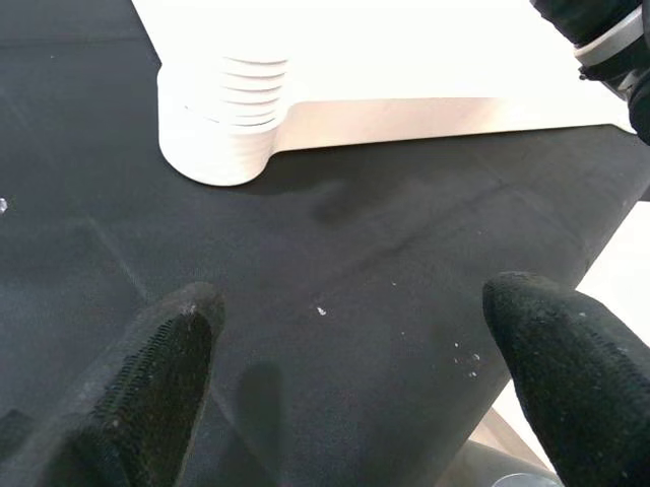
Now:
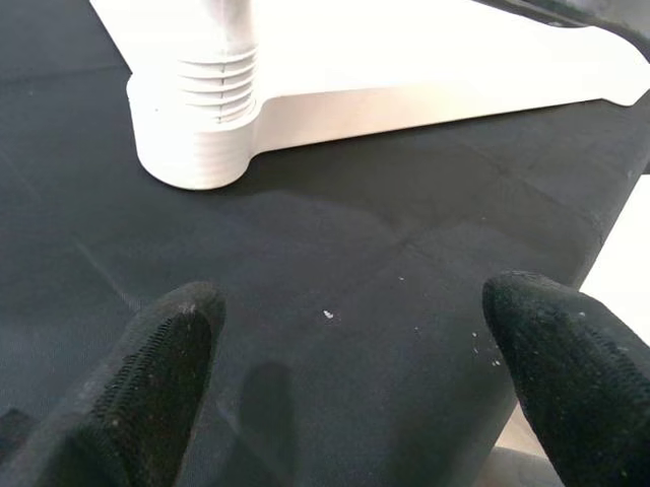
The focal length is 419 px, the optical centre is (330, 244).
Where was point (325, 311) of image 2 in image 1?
[319, 309]
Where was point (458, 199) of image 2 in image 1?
[458, 211]
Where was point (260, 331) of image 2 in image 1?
[257, 322]
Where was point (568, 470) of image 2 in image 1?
on the gripper
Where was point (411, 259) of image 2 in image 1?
[406, 266]
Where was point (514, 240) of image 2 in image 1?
[506, 257]
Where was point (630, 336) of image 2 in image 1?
on the gripper
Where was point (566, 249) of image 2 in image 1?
[554, 270]
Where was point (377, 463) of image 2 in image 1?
[353, 456]
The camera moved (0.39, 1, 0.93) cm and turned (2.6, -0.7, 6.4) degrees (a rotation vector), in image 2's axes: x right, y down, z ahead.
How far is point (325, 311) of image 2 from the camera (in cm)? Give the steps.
Match in image 1: (319, 309)
Lens distortion: small
Without the rotation = (319, 309) rotated by (-2.6, 0.7, -6.4) degrees = (332, 329)
Disparity in y = 329 − 311 = 18 px
Pixels from centre = 329 − 244 = 85 px
Depth = (focal length × move down − pixels from centre × move ahead) ÷ disparity = (419 × 1 − 85 × 0.93) ÷ 18 = (419 − 79.05) ÷ 18 = 339.95 ÷ 18 = 18.9 cm
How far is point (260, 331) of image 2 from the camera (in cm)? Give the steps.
Match in image 1: (257, 322)
Lens distortion: small
Without the rotation = (257, 322) rotated by (-2.6, 0.7, -6.4) degrees = (272, 349)
Disparity in y = 349 − 331 = 18 px
Pixels from centre = 349 − 244 = 105 px
Depth = (focal length × move down − pixels from centre × move ahead) ÷ disparity = (419 × 1 − 105 × 0.93) ÷ 18 = (419 − 97.65) ÷ 18 = 321.35 ÷ 18 = 17.9 cm
